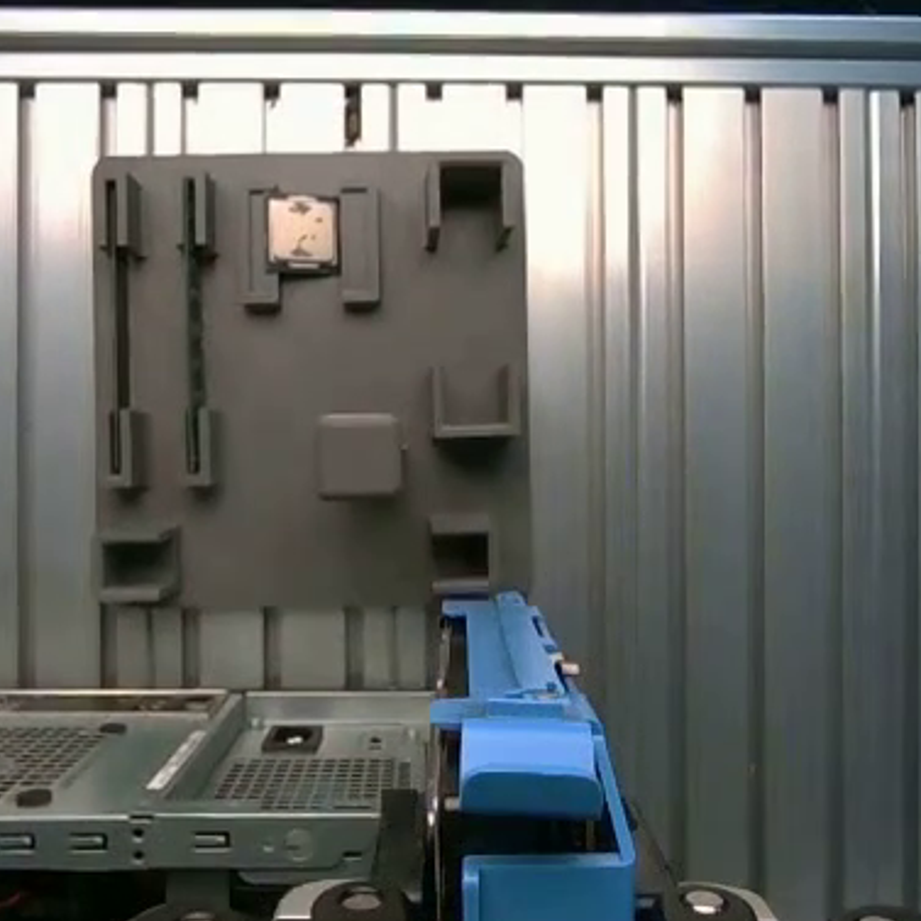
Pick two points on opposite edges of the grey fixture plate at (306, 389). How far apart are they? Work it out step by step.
Actual size ≈ 21.8 cm
Edges: (311, 155), (314, 609)
Size in the image = sqrt((314 - 311)^2 + (609 - 155)^2) = 454 px
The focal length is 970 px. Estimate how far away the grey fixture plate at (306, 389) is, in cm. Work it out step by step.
Distance = focal length * actual size / size in the image = 970 * 21.8 / 454 = 46.6 cm
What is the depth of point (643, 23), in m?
0.478
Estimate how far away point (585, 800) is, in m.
0.114
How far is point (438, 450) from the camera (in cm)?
46.4
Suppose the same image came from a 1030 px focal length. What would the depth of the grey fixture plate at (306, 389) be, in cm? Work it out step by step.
Distance = focal length * actual size / size in the image = 1030 * 21.8 / 454 = 49.5 cm
